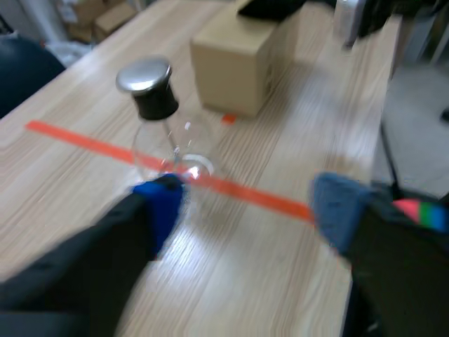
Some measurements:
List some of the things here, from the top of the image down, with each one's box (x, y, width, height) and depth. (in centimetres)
brown cardboard box: [190, 2, 107, 115]; 35.1 cm
brown cardboard box: [94, 3, 43, 38]; 192.8 cm
brown cardboard box: [66, 24, 27, 20]; 195.1 cm
black chair: [0, 34, 65, 85]; 54.2 cm
clear glass bottle: [116, 58, 99, 125]; 27.0 cm

